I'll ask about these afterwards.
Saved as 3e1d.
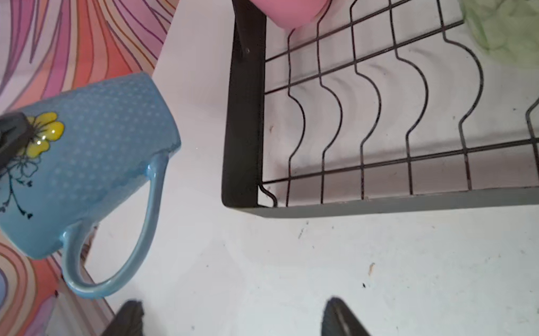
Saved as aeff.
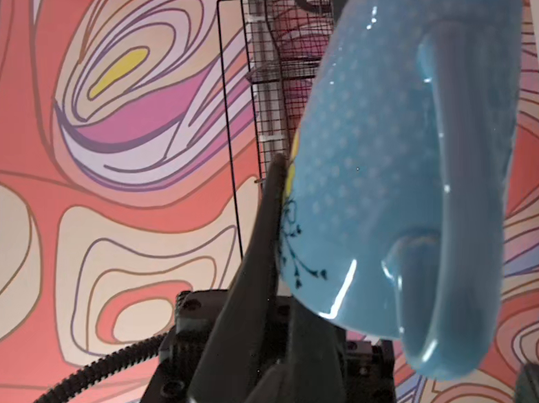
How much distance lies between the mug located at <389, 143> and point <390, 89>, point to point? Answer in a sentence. They're about 0.014 meters apart.
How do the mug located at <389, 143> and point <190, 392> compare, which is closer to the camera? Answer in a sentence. It's the mug located at <389, 143>.
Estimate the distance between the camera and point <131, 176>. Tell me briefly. 0.717 meters.
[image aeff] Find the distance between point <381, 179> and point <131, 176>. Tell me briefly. 0.627 meters or so.
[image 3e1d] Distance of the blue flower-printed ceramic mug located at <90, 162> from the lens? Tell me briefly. Roughly 0.186 meters.
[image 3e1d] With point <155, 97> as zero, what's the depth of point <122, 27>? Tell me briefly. by 0.381 meters
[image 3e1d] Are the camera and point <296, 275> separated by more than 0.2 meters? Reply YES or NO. YES
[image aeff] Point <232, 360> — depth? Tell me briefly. Close to 0.169 meters.
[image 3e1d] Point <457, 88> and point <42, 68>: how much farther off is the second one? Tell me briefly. About 0.256 meters further away.
